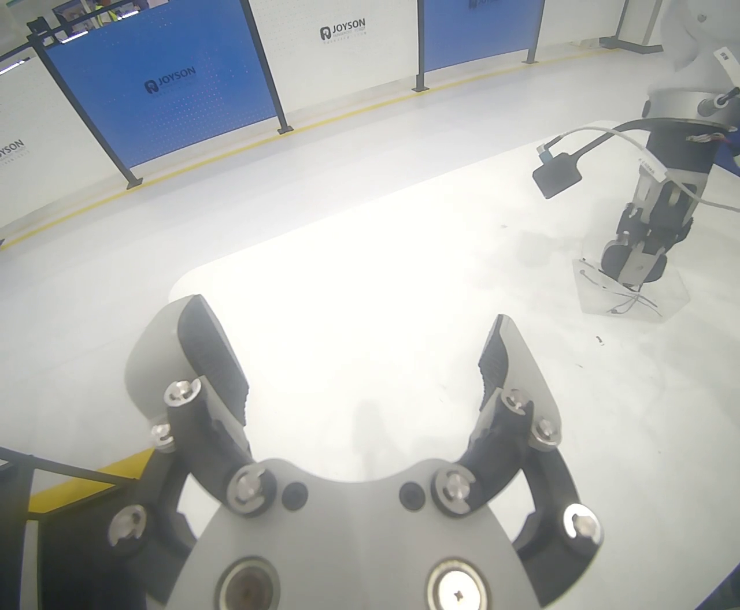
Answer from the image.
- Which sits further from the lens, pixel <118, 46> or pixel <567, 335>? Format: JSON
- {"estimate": "pixel <118, 46>"}
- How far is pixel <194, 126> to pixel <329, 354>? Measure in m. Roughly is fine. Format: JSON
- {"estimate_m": 2.89}
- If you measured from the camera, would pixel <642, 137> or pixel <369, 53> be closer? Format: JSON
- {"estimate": "pixel <642, 137>"}
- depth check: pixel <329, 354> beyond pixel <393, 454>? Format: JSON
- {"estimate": true}
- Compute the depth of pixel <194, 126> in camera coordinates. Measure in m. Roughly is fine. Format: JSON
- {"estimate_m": 2.30}
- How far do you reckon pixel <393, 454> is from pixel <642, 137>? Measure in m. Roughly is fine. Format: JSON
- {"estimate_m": 0.79}
